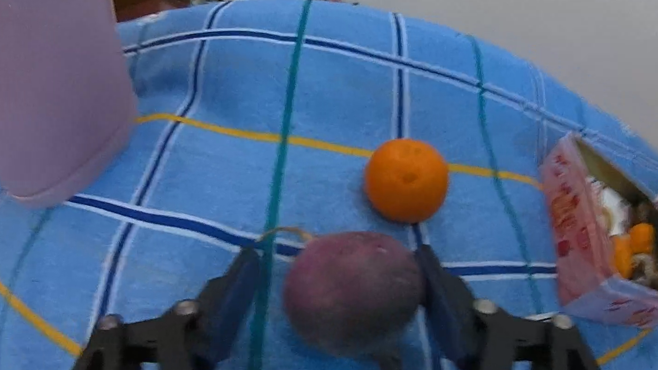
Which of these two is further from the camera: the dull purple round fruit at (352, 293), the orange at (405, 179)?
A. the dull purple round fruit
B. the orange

B

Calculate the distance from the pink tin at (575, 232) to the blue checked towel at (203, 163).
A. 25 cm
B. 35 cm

A

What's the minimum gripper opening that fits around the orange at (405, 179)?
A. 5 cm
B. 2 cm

A

